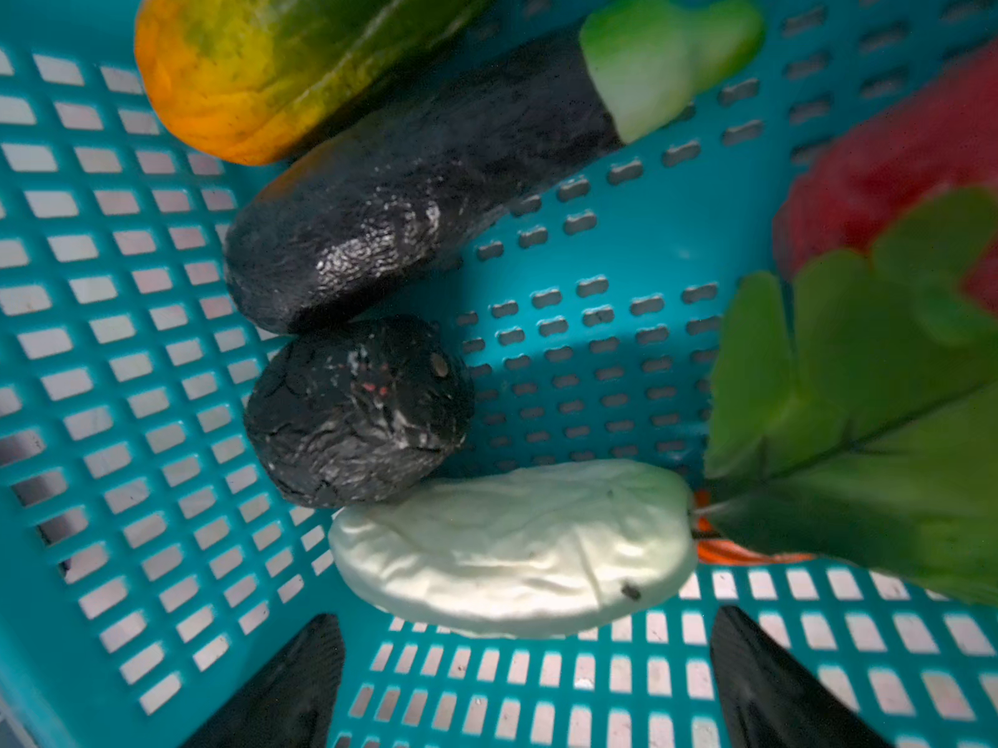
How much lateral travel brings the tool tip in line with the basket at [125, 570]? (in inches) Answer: left by 4.4 inches
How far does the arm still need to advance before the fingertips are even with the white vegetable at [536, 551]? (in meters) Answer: about 0.024 meters
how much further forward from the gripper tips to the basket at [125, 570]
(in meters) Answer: about 0.026 meters
